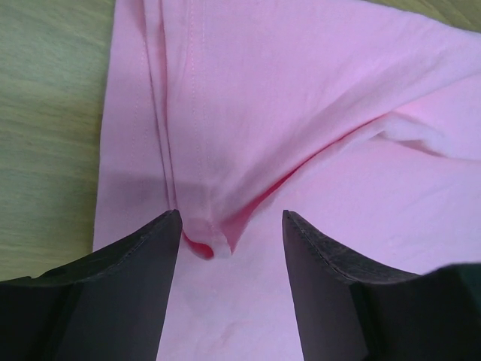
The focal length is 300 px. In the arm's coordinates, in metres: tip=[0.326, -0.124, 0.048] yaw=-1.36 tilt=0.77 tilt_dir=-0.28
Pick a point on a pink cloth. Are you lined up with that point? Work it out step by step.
Pink cloth: at (331, 110)
Going straight down, the gripper lands at: (208, 198)
Gap right in the image: about 0.088 m
Gap up in the image: about 0.054 m
Image right, in the arm's axes = (cos(yaw), sin(yaw)) = (cos(-1.36), sin(-1.36)) = (0.209, -0.978)
Image up, in the arm's axes = (-sin(yaw), cos(yaw)) = (0.978, 0.209)
Move = gap right * image right + gap up * image up = 0.088 * (0.209, -0.978) + 0.054 * (0.978, 0.209) = (0.071, -0.075) m
New position = tip + move = (0.326, -0.124) + (0.071, -0.075) = (0.397, -0.199) m
Length of the move = sqrt(0.071^2 + (-0.075)^2) = 0.103 m
Lined up (within 0.02 m)? 0.103 >= 0.02, so no
